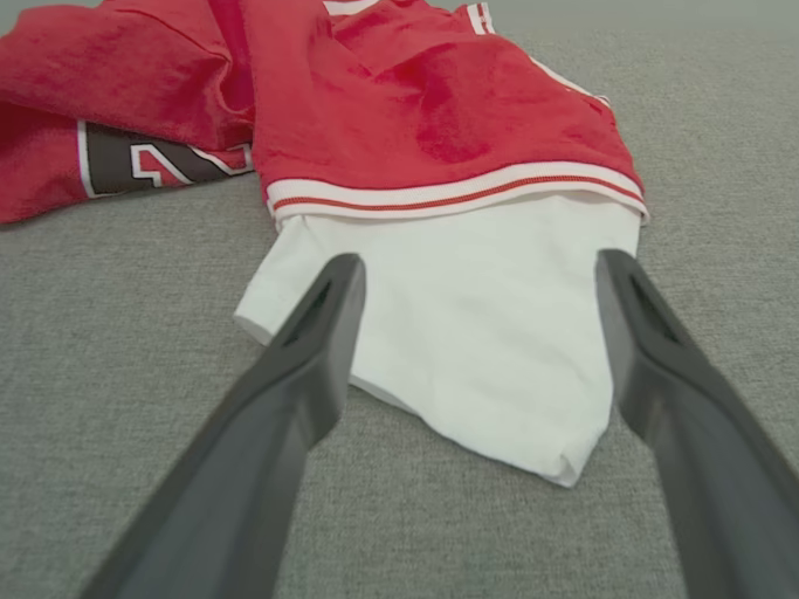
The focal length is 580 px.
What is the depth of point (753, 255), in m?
0.24
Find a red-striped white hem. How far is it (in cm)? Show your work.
Position in the image: (544, 177)
Endpoints: (266, 192), (640, 189)
Size in pixels = √((640 − 266)² + (192 − 189)²) = 374 px
Real size ≈ 15.5 cm
Distance from the camera = focal length × real size ÷ size in pixels = 580 × 15.5 ÷ 374 = 24.0 cm
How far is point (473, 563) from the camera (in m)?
0.15
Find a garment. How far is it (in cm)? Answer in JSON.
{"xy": [440, 159], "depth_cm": 26.2}
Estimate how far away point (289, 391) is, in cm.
8.0
